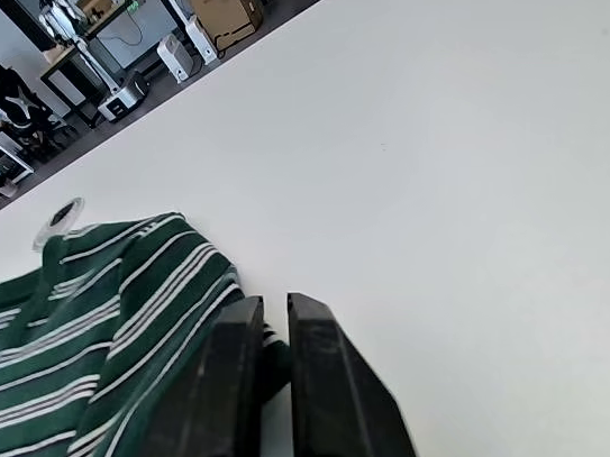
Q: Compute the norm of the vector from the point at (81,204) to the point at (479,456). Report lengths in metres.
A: 0.373 m
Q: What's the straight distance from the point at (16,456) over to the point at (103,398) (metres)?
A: 0.059 m
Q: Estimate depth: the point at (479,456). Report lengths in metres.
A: 0.083 m
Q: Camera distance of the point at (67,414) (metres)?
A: 0.132 m
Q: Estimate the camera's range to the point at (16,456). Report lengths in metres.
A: 0.131 m
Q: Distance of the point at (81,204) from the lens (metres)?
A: 0.332 m
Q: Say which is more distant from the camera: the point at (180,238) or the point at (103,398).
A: the point at (180,238)
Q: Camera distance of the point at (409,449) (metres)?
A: 0.055 m
